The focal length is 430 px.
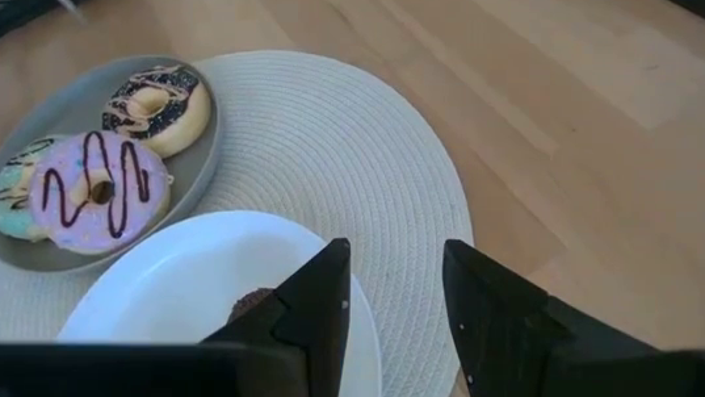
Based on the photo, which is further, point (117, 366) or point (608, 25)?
point (608, 25)

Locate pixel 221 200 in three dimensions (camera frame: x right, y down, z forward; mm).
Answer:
(-93, 1, 305)

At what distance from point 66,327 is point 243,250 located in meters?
0.110

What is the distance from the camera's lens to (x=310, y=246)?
250 millimetres

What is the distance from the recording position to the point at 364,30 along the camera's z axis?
0.360m

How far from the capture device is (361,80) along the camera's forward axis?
0.330m

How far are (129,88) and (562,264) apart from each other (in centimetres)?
33.2

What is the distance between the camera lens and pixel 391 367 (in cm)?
22.8

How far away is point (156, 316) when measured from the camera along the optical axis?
268mm

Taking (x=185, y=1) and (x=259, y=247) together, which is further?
(x=185, y=1)

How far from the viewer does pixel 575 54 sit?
30.2 centimetres

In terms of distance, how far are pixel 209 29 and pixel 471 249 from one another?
39.0 cm

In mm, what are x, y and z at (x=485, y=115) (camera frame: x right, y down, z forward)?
(92, -58, 293)

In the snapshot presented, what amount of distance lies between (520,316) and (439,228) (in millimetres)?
193

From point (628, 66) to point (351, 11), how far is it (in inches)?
8.79

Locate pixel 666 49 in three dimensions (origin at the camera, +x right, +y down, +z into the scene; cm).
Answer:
(21.7, -10.3, 28.7)

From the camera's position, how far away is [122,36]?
435 millimetres

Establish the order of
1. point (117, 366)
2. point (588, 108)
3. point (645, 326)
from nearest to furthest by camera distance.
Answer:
point (117, 366)
point (645, 326)
point (588, 108)

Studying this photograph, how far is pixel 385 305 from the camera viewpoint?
0.804ft

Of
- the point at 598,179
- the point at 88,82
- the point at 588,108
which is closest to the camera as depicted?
the point at 598,179

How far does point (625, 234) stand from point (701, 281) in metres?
0.041

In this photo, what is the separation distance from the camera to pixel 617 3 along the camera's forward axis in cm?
31.6

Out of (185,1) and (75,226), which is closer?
(75,226)
